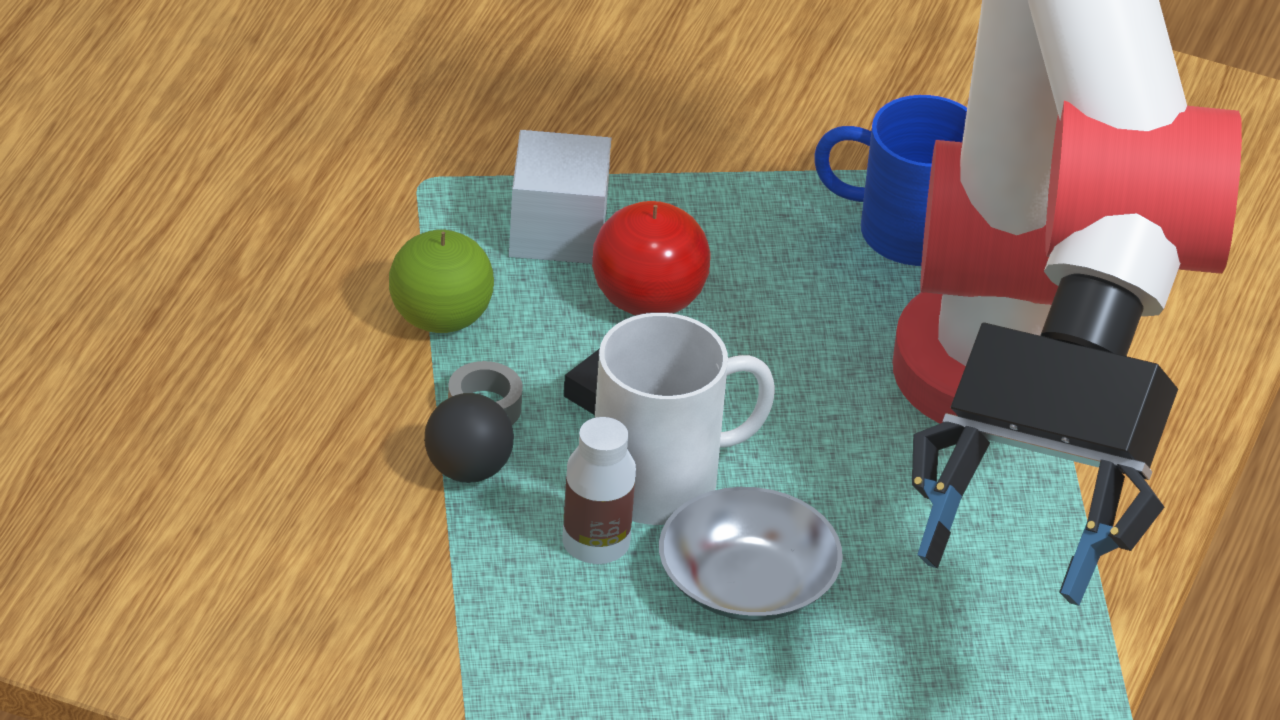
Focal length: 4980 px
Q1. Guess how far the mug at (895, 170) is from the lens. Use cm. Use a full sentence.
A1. The camera's distance to the mug at (895, 170) comes out to 330 cm.

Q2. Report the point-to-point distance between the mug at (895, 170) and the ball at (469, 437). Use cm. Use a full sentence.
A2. The direct distance between the mug at (895, 170) and the ball at (469, 437) works out to 37 cm.

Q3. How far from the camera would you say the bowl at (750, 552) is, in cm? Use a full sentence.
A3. The distance between the lens and the bowl at (750, 552) is 312 cm.

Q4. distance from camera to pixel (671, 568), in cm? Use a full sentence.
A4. In this image, the depth of pixel (671, 568) is roughly 308 cm.

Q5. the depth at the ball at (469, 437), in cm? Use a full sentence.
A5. The camera sees the ball at (469, 437) at a depth of 312 cm.

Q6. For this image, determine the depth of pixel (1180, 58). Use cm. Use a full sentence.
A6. Measured from the camera, pixel (1180, 58) is 353 cm away.

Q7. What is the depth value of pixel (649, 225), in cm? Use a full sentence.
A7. In this image, the depth of pixel (649, 225) is roughly 325 cm.

